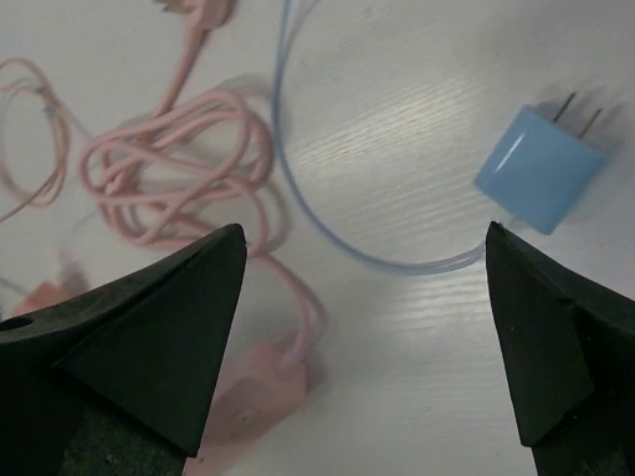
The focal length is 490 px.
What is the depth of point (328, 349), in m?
0.311
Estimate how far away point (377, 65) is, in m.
0.266
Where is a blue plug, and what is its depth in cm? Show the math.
Pixel: (542, 168)
Opposite edges: (507, 128), (589, 183)
Apparent span = sqrt((589 - 507)^2 + (183 - 128)^2) = 99 px
Actual span: about 4.1 cm
Depth = focal length * actual span / apparent span = 490 * 4.1 / 99 = 20.3 cm
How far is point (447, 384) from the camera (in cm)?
27.5
